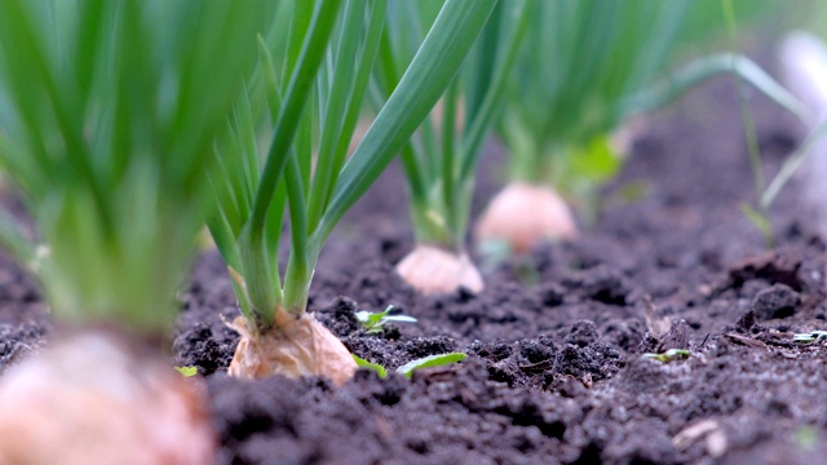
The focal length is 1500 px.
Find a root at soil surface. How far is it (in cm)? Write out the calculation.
Pixel: (291, 350)
Endpoints: (237, 348), (352, 357)
Size in the image = sqrt((352 - 237)**2 + (357 - 348)**2) = 115 px
True size ~ 3.9 cm
Depth = focal length * true size / size in the image = 1500 * 3.9 / 115 = 50.9 cm
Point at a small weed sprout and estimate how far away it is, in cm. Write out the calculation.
Pixel: (414, 363)
Endpoints: (359, 367), (467, 357)
Size in the image = sqrt((467 - 359)**2 + (367 - 357)**2) = 108 px
True size ~ 3.7 cm
Depth = focal length * true size / size in the image = 1500 * 3.7 / 108 = 51.4 cm
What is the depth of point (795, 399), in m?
0.46
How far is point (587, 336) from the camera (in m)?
0.58
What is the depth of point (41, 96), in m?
0.41
